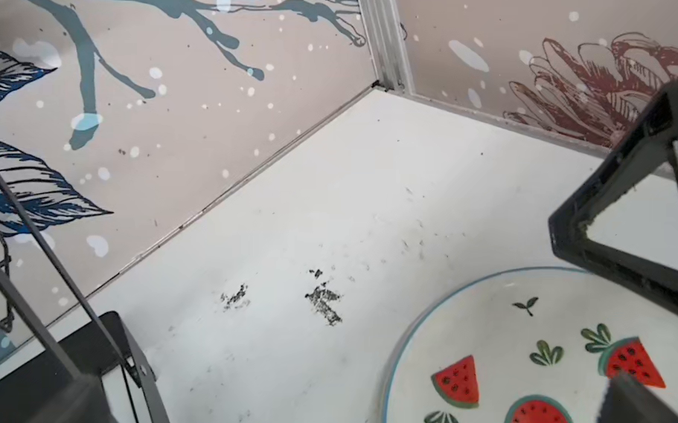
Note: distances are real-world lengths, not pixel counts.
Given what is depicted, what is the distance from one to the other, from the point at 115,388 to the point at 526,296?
0.348 m

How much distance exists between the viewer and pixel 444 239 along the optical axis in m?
0.484

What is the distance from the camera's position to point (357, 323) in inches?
17.52

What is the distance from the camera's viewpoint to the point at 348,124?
2.204 feet

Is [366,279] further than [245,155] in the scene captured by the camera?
No

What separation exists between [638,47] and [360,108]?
0.349m

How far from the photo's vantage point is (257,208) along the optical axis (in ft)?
1.949

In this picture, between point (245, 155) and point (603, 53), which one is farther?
point (245, 155)

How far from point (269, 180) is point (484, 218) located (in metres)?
0.270

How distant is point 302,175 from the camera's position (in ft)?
2.031

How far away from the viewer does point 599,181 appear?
17.3cm

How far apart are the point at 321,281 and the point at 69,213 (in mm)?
292

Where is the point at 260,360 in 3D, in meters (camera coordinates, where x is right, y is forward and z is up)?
(-0.064, 0.447, -0.110)

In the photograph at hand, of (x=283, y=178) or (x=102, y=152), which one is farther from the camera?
(x=283, y=178)

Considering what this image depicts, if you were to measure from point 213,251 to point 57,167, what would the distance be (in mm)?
184

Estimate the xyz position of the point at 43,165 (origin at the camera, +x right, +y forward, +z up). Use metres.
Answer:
(-0.307, 0.530, 0.048)

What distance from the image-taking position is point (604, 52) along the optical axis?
0.493 m

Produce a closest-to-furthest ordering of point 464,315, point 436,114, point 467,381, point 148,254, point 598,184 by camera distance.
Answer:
1. point 598,184
2. point 467,381
3. point 464,315
4. point 148,254
5. point 436,114

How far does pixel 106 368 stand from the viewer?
45.5 centimetres

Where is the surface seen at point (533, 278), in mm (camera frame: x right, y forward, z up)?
(149, 398, -45)

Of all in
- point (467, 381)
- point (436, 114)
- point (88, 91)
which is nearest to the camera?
point (467, 381)

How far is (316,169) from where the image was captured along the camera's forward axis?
24.46 inches

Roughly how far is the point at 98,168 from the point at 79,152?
2.7 cm
